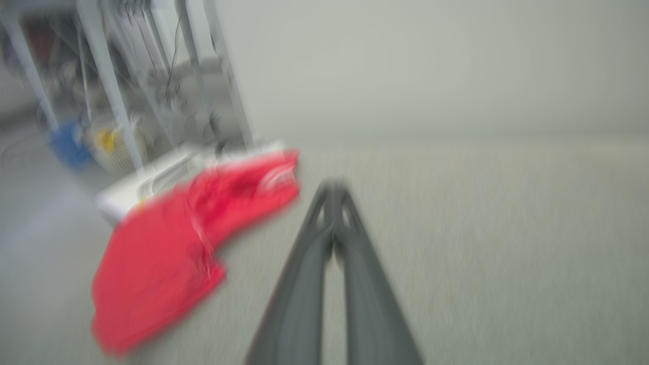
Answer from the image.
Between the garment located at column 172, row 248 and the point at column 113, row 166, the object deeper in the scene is the point at column 113, row 166.
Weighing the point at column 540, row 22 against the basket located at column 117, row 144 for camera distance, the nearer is the point at column 540, row 22.
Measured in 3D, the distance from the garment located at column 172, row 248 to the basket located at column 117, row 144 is 1.11 meters.
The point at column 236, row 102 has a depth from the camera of 0.65 meters.
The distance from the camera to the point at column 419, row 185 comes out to 0.33 meters.
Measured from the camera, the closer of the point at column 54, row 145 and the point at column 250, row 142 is the point at column 250, row 142.
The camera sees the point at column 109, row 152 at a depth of 1.02 meters.
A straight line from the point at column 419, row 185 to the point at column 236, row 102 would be 0.53 meters long.
